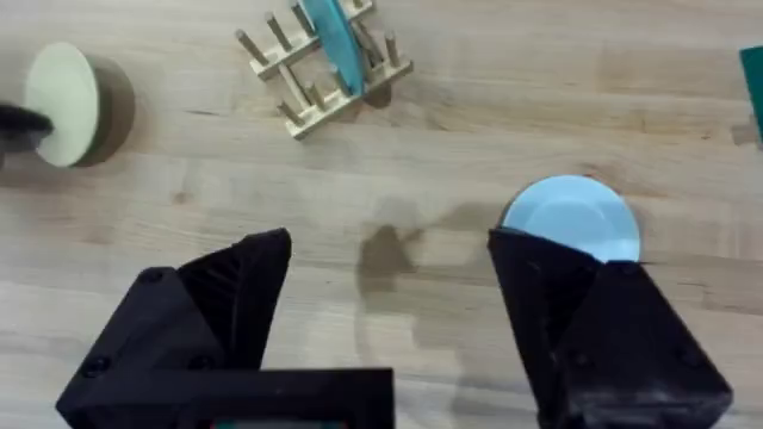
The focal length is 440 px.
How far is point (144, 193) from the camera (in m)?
0.417
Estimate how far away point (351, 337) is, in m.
0.390
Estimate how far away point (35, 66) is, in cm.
42.8
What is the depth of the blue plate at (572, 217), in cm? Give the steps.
Physical size ≈ 10.4 cm
Edge pixels: (520, 193), (639, 235)
Size in pixels = √((639 − 520)² + (235 − 193)²) = 126 px
Depth = focal length × physical size ÷ size in pixels = 440 × 10.4 ÷ 126 = 36.3 cm
